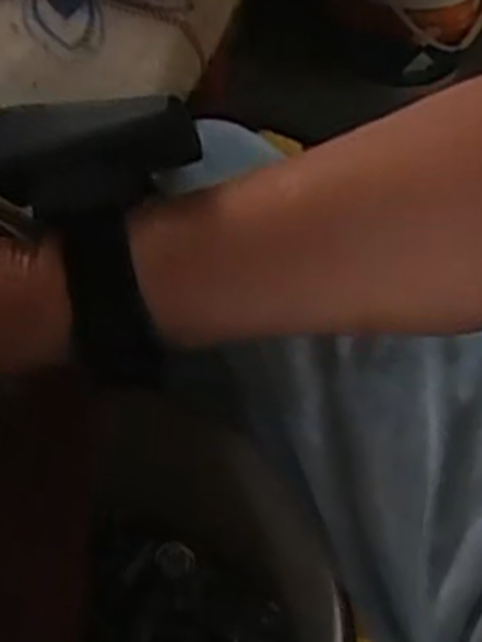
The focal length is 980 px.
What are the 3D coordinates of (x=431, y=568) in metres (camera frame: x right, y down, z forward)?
(0.078, 0.102, 0.401)

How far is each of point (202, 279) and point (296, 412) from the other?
13.3 cm

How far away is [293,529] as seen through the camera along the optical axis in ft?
1.75

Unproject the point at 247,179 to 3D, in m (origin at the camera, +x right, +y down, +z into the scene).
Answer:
(0.002, -0.047, 0.326)

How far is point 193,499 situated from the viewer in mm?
614

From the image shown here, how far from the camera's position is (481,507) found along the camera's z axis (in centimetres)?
40.2

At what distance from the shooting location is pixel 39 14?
0.47m

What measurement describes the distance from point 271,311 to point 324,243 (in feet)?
0.10

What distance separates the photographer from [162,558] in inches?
23.48

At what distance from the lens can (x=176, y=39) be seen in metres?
0.48

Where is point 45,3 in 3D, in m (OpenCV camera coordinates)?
(-0.094, -0.153, 0.473)

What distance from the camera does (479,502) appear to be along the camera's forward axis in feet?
1.32

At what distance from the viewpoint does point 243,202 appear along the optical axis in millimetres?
317

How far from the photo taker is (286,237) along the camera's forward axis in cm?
31.6

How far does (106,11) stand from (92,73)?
0.168 feet
